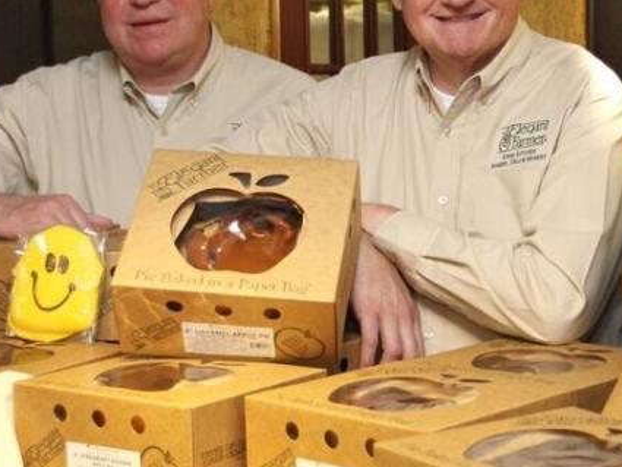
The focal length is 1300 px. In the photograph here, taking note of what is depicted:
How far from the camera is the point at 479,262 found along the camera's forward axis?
190 centimetres

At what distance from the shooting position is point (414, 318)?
1.93m

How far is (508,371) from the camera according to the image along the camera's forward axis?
161 centimetres

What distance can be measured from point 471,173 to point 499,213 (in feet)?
0.31

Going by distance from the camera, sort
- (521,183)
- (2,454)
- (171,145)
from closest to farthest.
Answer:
(2,454)
(521,183)
(171,145)

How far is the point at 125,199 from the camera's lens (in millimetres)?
2727

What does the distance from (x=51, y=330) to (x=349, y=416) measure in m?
0.66

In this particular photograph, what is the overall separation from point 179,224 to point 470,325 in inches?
21.1

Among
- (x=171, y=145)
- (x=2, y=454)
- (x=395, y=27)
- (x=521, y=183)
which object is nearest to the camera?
(x=2, y=454)

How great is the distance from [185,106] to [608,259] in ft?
3.59

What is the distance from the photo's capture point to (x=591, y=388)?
1518mm

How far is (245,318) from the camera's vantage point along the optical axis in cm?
168

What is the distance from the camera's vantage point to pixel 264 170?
5.88 feet

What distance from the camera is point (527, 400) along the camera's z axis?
1430 millimetres

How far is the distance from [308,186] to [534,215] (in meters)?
0.44

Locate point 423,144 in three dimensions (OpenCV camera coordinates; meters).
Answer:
(0.19, -0.15, 2.23)

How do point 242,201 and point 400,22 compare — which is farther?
point 400,22

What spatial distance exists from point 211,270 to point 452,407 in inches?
17.0

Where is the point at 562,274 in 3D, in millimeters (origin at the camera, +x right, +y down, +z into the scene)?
(367, 60, 1886)

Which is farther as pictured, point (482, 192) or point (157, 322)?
point (482, 192)

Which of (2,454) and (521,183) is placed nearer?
(2,454)

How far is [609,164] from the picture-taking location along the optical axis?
2011 mm

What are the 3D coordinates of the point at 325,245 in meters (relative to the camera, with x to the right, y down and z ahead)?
(0.02, 0.02, 1.68)
